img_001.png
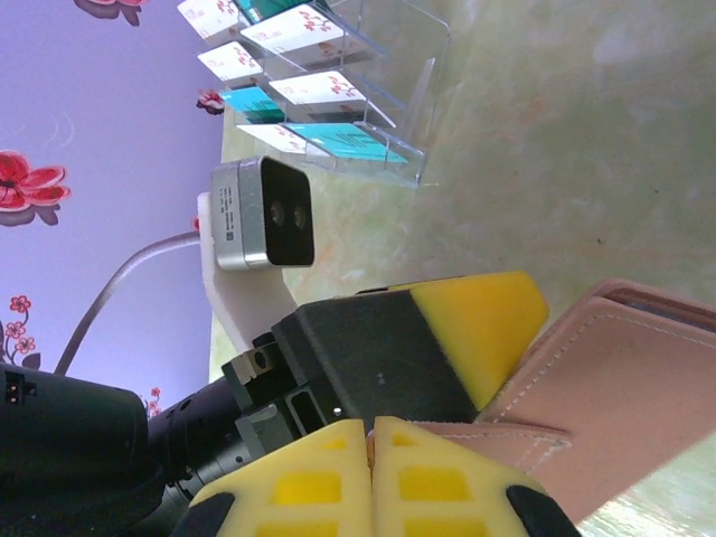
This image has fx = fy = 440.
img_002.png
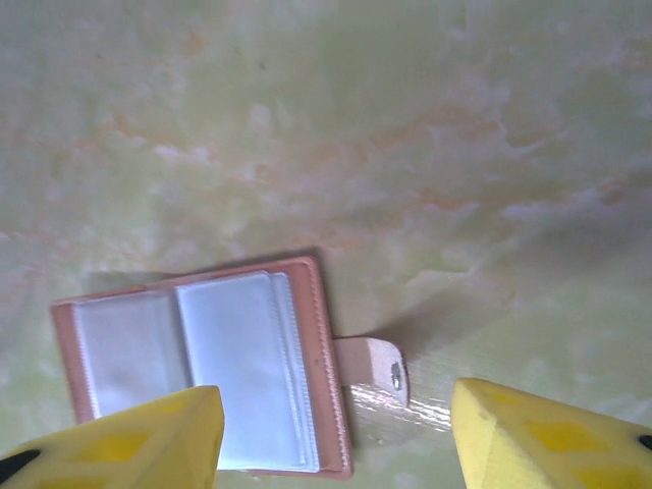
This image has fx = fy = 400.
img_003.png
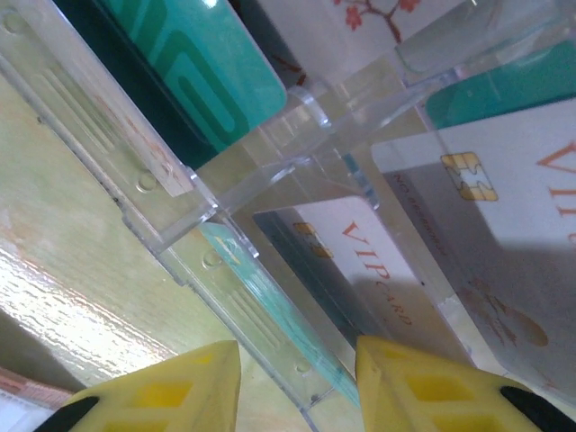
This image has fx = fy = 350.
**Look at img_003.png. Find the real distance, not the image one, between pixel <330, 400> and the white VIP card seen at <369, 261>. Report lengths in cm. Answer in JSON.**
{"result_cm": 11.1}

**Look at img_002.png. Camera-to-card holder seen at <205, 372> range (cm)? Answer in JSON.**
{"result_cm": 20.6}

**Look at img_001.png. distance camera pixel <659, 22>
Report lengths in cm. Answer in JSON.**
{"result_cm": 18.3}

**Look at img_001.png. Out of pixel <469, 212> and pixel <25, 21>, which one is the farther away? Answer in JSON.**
{"result": "pixel <25, 21>"}

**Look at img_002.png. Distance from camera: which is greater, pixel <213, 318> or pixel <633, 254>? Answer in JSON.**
{"result": "pixel <213, 318>"}

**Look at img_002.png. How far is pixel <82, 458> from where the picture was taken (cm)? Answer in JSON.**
{"result_cm": 6.4}

